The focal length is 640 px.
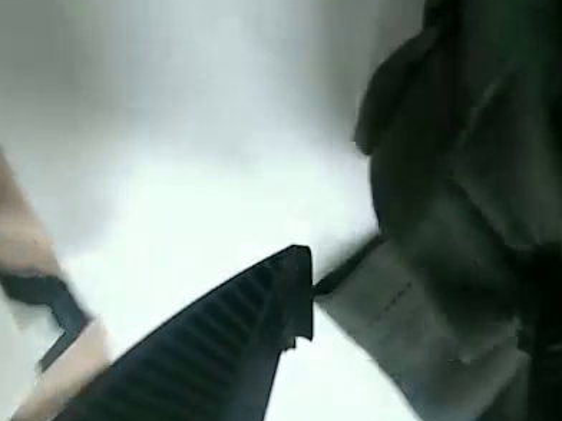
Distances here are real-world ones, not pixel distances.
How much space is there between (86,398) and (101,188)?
0.07m

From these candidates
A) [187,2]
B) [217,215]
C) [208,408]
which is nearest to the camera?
[208,408]

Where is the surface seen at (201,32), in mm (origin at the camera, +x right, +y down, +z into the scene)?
(-16, -36, 131)

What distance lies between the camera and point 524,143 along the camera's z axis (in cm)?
10.9

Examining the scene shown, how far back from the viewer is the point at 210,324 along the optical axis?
4.30 inches

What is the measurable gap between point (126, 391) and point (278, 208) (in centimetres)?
6.3

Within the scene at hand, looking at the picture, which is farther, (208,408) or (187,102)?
(187,102)

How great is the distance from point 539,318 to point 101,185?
0.10 m

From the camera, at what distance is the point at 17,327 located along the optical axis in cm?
16.3

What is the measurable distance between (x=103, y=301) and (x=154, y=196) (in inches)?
1.49

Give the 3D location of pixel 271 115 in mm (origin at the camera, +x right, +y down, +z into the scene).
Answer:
(-2, -20, 136)

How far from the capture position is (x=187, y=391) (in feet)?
0.31

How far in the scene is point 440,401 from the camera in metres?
0.16

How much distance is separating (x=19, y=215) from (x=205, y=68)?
0.07 meters

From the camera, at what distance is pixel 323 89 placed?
13.0 centimetres

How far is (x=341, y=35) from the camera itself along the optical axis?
0.406 feet

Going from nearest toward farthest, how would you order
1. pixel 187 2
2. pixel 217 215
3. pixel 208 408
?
pixel 208 408 → pixel 187 2 → pixel 217 215

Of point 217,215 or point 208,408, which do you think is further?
point 217,215

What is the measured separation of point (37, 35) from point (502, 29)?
9.6 centimetres

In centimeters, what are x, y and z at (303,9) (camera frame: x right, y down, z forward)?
(0.4, -3.9, 12.3)

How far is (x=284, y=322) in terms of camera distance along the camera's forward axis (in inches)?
4.86

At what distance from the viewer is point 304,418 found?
0.18 metres

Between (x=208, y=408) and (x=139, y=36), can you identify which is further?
(x=139, y=36)
